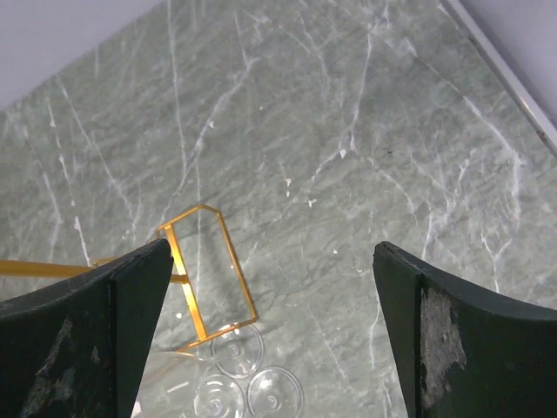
Prompt: For this photo, is the surface at (345, 225) or the surface at (475, 320) closer to the camera?
Response: The surface at (475, 320), by the look of it.

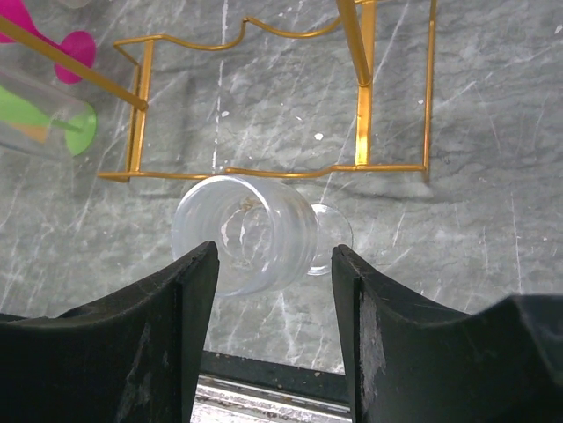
Prompt: For this photo, is the surface at (3, 307) or the surface at (266, 297) closer to the camera?
Response: The surface at (266, 297), by the look of it.

